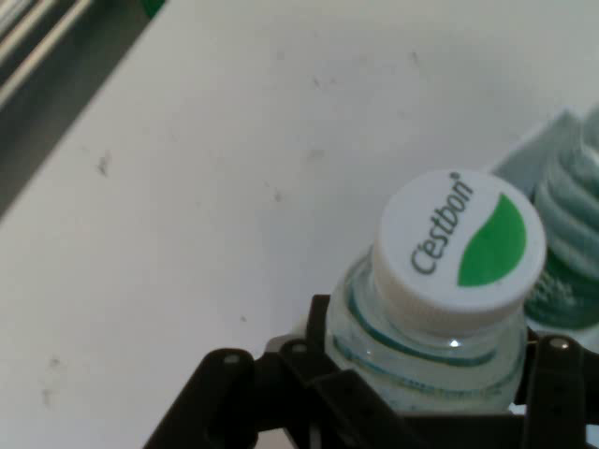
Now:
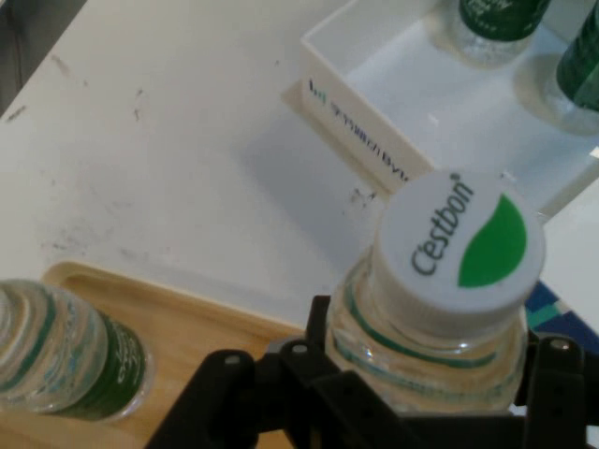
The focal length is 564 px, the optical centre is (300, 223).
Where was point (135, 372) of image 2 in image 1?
out of view
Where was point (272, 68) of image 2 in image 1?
[234, 329]
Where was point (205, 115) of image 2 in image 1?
[134, 403]
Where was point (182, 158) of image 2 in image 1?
out of view
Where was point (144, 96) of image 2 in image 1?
[55, 369]
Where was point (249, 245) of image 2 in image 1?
out of view
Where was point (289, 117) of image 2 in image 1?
hidden
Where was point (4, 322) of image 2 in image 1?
out of view
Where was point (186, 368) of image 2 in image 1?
out of view
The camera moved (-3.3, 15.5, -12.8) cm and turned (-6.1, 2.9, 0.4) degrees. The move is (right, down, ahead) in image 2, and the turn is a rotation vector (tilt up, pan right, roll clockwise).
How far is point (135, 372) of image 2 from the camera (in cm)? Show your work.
Match in image 1: out of view, so can't triangulate
Depth ≈ 33.3 cm
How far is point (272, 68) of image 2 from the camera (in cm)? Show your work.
Match in image 1: (234, 329)
Lens distortion: small
With the camera's turn undone = (234, 329) rotated by (6.1, -2.9, -0.4) degrees = (207, 269)
Disparity in y = 269 − 68 = 201 px
Pixels from centre = 269 − 223 = 46 px
Depth = (focal length × move down − pixels from centre × move ahead) ÷ disparity = (564 × 15.5 − 46 × (-12.8)) ÷ 201 = (8742 − (-588.8)) ÷ 201 = 9330.8 ÷ 201 = 46.4 cm
